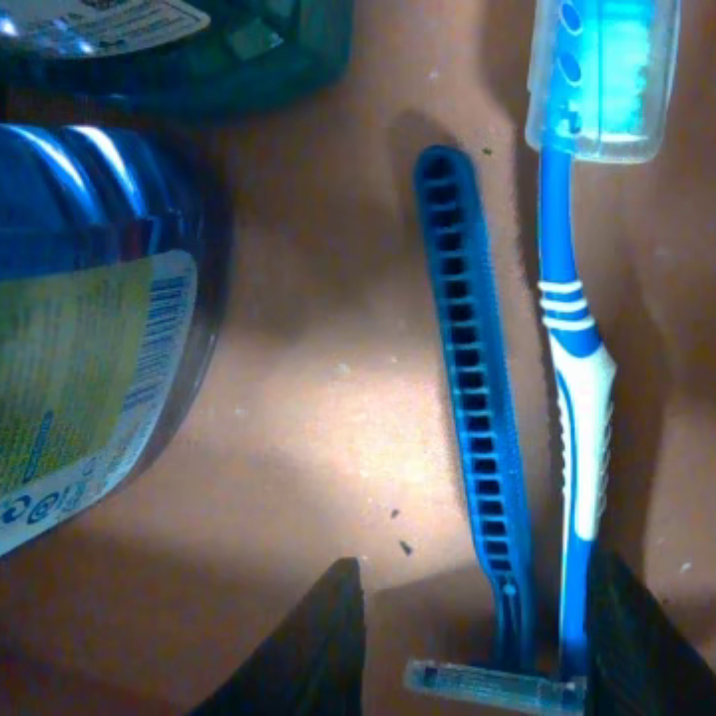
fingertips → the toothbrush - 89 millimetres
